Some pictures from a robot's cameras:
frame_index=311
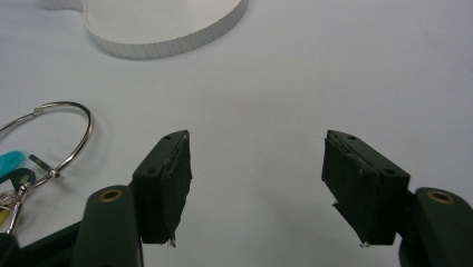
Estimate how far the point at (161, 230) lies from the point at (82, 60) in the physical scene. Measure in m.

0.218

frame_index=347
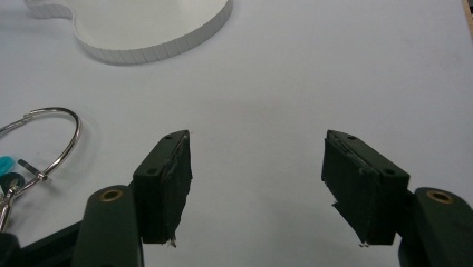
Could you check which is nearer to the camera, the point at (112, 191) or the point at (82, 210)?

point at (112, 191)

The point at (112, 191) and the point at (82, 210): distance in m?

0.105

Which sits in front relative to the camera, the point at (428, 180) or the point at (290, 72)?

point at (428, 180)

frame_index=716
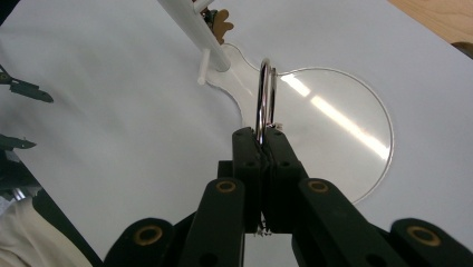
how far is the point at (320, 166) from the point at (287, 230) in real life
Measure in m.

0.211

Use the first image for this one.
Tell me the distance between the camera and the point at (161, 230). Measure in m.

0.070

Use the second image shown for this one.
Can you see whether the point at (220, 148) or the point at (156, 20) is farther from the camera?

point at (156, 20)

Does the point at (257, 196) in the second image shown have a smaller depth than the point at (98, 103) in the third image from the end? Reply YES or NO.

YES

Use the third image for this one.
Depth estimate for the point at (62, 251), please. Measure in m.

0.426

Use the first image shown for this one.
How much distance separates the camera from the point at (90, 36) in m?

0.243

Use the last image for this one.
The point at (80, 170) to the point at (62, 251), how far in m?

0.187

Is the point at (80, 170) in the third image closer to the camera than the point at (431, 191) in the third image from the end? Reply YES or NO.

NO

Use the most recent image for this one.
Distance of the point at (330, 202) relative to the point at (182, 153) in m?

0.279

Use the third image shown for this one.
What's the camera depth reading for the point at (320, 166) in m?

0.278

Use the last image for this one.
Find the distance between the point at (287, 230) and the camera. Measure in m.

0.082

